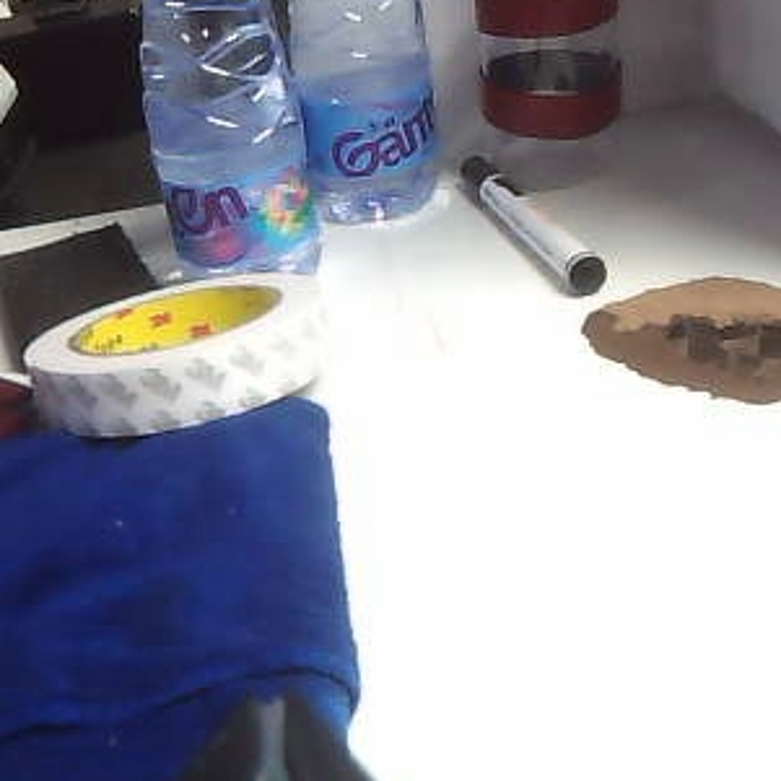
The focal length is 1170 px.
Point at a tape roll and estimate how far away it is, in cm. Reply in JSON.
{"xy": [185, 354], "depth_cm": 41.7}
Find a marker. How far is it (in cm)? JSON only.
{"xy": [577, 268], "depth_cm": 48.7}
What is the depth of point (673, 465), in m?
0.381
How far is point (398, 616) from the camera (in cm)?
34.8
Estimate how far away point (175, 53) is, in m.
0.493
